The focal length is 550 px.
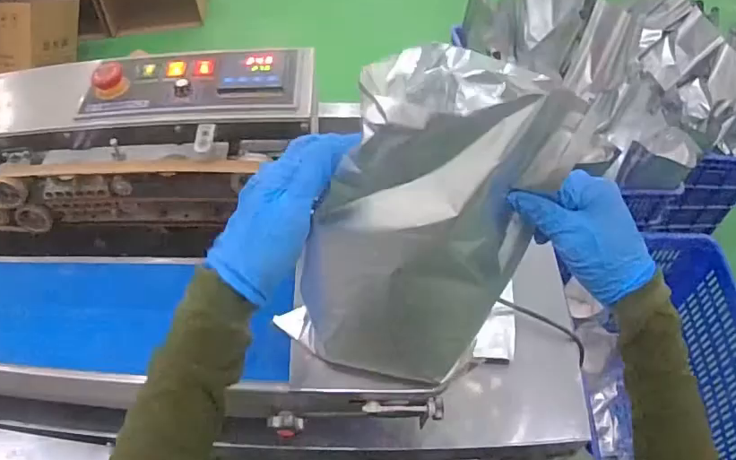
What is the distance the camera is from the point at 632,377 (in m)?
0.369

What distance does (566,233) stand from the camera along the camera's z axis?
37.7 centimetres

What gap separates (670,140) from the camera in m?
1.105

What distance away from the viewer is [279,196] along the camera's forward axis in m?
0.353

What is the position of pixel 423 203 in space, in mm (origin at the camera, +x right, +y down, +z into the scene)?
(38, -18, 378)

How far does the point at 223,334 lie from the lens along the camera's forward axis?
1.123 ft

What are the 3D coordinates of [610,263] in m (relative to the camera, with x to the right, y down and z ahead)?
(0.173, 0.020, 0.364)

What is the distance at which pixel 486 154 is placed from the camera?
35.0 centimetres

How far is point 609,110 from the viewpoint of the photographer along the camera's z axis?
3.512 feet

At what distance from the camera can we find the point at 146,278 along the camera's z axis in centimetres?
61.1

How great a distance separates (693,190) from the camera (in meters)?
1.330

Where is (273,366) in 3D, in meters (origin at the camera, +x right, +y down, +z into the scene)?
(-0.090, 0.132, 0.517)
